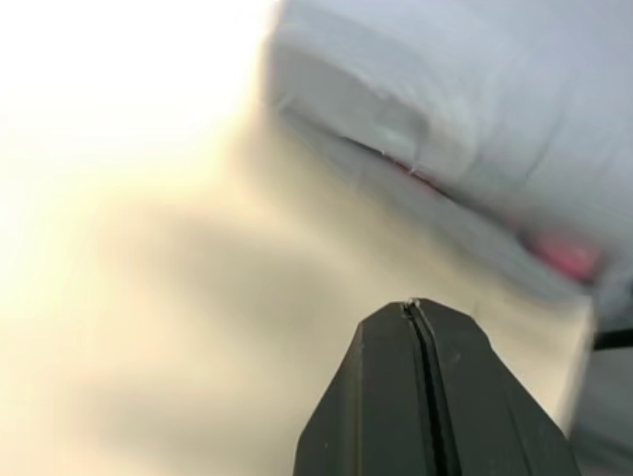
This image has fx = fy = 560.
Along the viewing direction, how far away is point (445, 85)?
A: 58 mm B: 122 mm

B

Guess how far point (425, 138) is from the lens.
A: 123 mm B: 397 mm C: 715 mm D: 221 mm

A

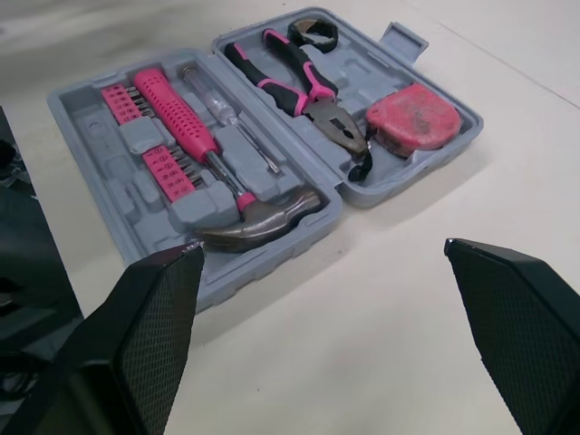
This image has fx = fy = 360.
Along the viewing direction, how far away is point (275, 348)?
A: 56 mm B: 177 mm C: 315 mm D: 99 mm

B

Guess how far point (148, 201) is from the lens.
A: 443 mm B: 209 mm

B

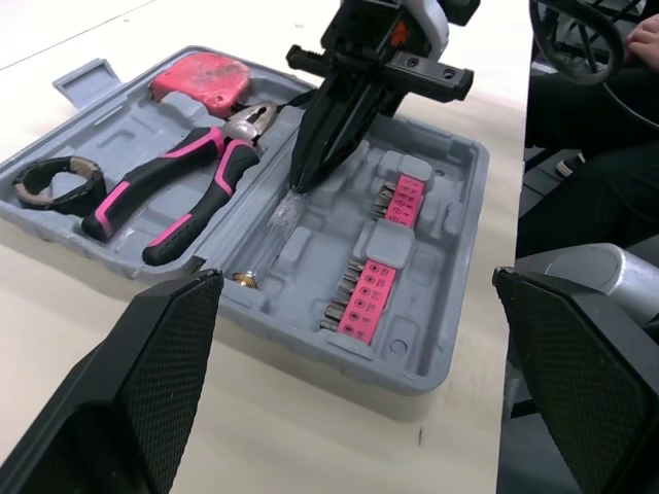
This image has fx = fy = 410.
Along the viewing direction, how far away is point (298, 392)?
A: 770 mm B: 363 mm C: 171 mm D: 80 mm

C

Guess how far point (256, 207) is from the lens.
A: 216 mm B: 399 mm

A

